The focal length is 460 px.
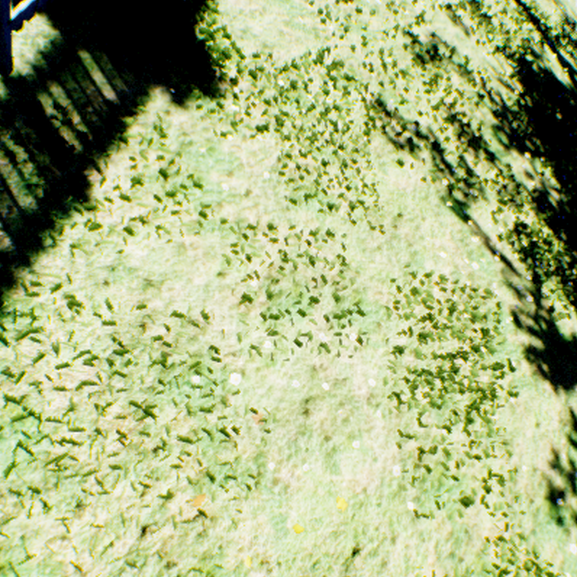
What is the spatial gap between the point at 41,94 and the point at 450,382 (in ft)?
15.5

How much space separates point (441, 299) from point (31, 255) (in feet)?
13.8

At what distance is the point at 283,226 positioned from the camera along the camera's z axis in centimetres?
496

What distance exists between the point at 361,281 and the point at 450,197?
2.52 metres

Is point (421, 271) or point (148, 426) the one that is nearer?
point (148, 426)

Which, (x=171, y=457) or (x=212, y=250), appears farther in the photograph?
(x=212, y=250)

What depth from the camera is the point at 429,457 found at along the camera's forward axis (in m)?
4.23

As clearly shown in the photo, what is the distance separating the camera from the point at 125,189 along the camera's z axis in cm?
435

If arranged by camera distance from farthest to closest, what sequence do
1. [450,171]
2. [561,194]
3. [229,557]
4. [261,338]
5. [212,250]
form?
[561,194] → [450,171] → [212,250] → [261,338] → [229,557]

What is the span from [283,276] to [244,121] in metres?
2.00

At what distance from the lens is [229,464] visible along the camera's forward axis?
342cm

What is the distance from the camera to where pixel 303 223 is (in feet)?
16.8

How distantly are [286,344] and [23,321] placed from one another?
203cm

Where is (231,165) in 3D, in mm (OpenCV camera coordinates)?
(-569, -1221, 5077)

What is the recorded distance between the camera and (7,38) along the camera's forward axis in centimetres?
419

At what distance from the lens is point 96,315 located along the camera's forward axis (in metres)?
3.61

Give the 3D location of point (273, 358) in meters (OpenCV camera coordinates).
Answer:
(-0.12, 0.63, 4.01)

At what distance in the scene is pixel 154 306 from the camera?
12.7ft

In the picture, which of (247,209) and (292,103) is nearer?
(247,209)

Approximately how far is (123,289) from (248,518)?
2039 millimetres

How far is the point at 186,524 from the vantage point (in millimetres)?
3078

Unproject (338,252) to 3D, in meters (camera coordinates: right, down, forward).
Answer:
(0.56, -0.36, 5.12)

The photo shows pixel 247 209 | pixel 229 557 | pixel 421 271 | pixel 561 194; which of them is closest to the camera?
pixel 229 557
